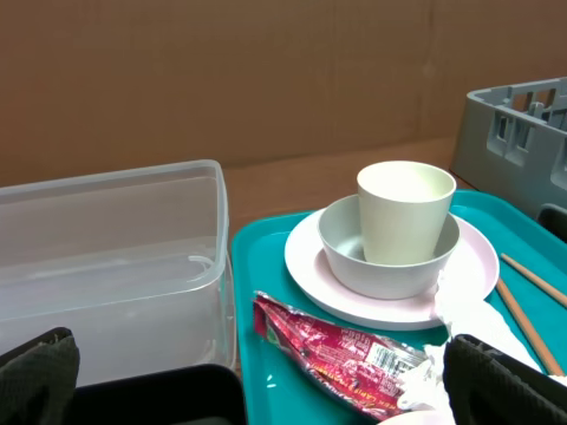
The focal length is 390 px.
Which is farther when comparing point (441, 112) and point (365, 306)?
point (441, 112)

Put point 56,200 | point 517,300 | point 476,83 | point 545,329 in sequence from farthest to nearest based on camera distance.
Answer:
point 476,83, point 56,200, point 517,300, point 545,329

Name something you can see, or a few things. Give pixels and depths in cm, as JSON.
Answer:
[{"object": "snack wrapper", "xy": [339, 350], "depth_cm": 26.9}]

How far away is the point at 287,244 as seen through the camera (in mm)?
383

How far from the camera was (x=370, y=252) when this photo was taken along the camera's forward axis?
1.139ft

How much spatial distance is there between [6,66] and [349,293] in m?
0.533

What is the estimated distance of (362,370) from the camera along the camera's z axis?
0.255 metres

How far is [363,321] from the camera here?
0.297 metres

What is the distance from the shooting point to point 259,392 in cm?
25.7

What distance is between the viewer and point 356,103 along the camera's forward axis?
1.965 ft

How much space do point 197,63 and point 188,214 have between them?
0.255m

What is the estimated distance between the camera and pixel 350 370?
0.256m

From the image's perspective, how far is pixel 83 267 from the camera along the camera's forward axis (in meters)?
0.398

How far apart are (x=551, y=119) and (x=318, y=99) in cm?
31.7

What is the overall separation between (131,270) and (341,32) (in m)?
0.424

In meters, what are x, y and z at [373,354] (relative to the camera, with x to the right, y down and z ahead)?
(0.061, 0.097, 0.264)

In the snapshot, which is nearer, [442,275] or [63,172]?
[442,275]

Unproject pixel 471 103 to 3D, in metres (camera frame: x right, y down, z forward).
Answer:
(0.233, -0.136, 0.487)
